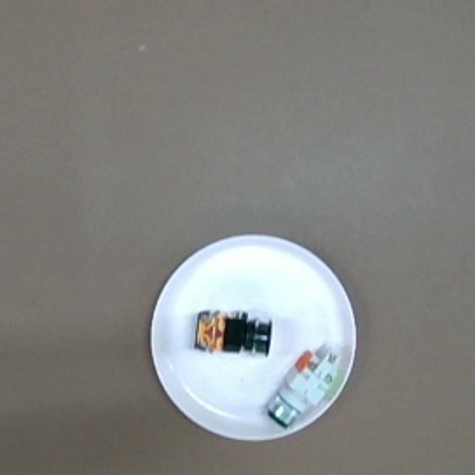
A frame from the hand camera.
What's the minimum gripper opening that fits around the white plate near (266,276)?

Probably around 18.4 centimeters.

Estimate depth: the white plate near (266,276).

It's 62.2 centimeters away.

